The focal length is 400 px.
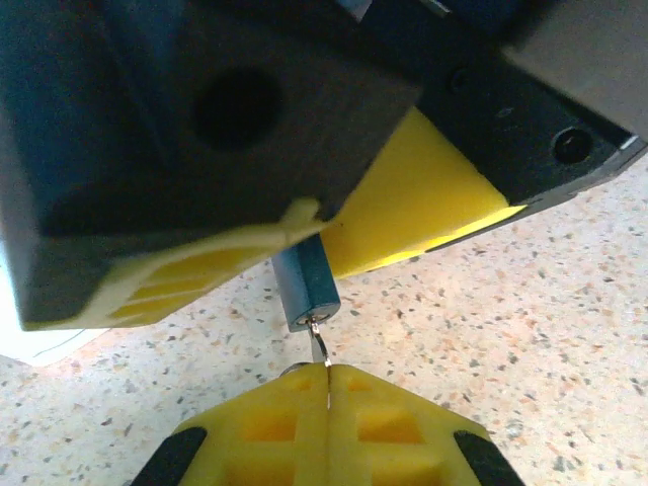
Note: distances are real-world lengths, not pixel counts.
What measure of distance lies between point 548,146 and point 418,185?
2.7 cm

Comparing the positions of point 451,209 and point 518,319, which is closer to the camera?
point 451,209

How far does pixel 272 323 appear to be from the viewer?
13.7 cm

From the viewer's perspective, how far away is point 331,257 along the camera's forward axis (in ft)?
0.351

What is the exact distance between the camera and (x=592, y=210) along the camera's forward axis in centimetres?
15.3

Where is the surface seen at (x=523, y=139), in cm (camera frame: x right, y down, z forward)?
(3.8, -1.9, 7.3)

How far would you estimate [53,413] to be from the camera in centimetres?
12.6

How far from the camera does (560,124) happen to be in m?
0.069

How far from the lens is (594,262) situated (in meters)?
0.141

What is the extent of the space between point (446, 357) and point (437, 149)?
0.072m

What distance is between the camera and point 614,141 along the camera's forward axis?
0.208 feet

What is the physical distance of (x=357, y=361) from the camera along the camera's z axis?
12.8cm

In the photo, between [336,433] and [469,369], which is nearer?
[336,433]

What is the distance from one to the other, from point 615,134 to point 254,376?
11.3 cm

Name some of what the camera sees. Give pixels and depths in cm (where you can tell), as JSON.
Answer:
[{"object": "padlock", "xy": [306, 288], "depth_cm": 9.5}, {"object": "key", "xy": [321, 346]}]

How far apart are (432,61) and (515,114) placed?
2.2cm

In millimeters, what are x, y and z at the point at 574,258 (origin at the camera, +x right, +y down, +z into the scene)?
(91, 6, 142)
